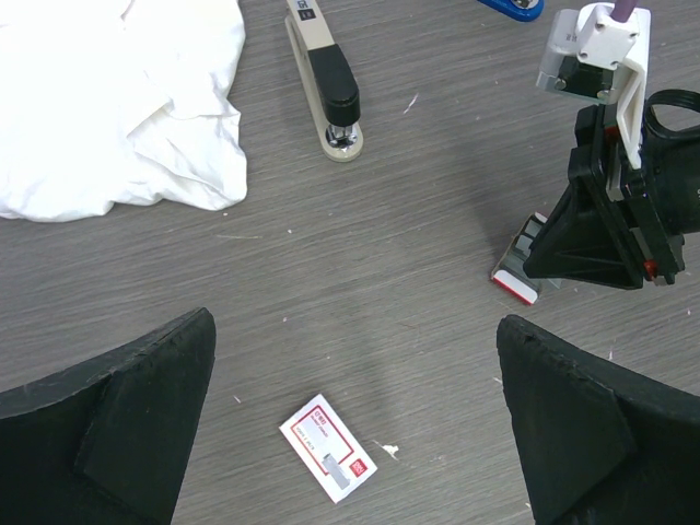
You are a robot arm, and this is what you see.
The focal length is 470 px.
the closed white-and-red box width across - 38 mm
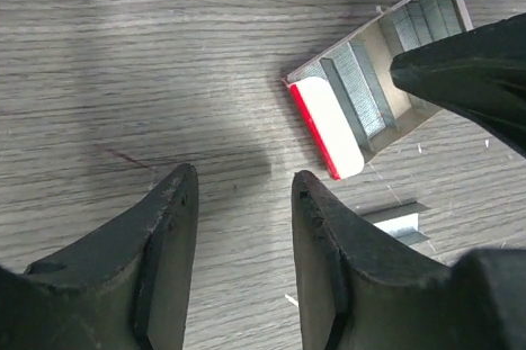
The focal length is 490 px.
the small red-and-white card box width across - 11 mm
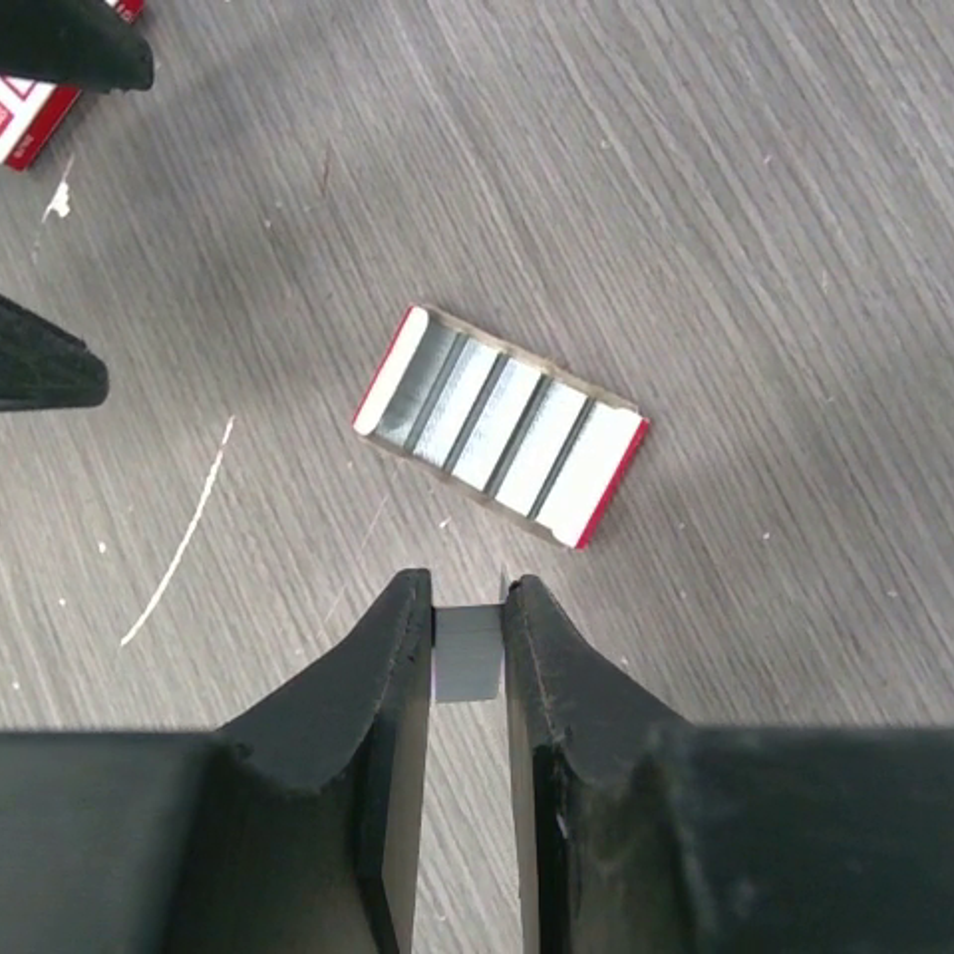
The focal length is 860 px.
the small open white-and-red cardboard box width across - 41 mm
